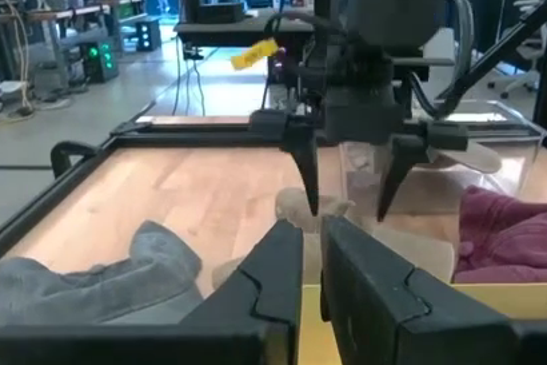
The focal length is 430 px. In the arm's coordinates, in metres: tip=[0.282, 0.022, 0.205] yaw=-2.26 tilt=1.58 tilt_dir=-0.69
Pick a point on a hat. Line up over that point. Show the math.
Hat: pixel (531, 242)
Going straight down, the gripper lands: below the image
Gap right in the image ≈ 0.213 m
Gap up in the image ≈ 0.226 m
Image right, in the arm's axes = (cos(yaw), sin(yaw)) = (cos(-2.26), sin(-2.26)) = (-0.636, -0.772)
Image up, in the arm's axes = (-sin(yaw), cos(yaw)) = (0.772, -0.636)
Move = gap right × image right + gap up × image up = 0.213 × (-0.636, -0.772) + 0.226 × (0.772, -0.636) = (0.039, -0.308) m
Goal = tip + move = (0.282, 0.022) + (0.039, -0.308) = (0.321, -0.286) m
Distance to move = √(0.039² + (-0.308)²) = 0.310 m
Lined up before the move (within 0.02 m)? 0.310 ≥ 0.02, so no
